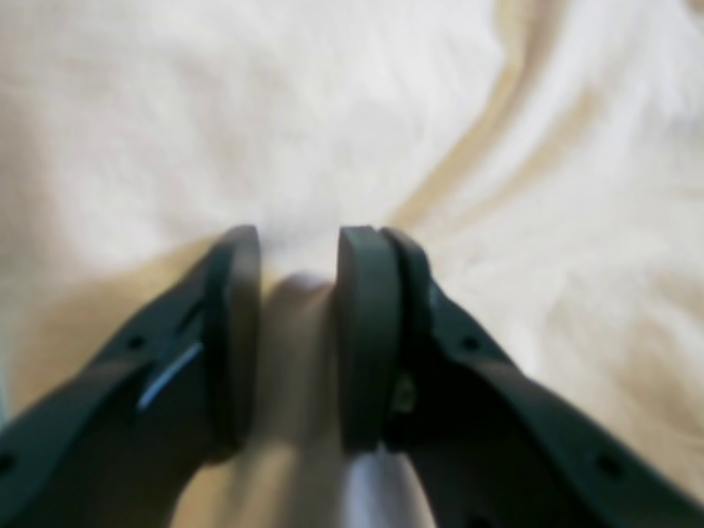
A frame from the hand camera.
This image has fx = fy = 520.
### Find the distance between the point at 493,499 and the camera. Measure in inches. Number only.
2.8

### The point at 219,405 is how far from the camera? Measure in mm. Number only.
92

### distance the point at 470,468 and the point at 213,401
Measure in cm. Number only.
4.5

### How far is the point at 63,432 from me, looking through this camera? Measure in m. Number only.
0.059

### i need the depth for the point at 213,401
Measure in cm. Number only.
9.1

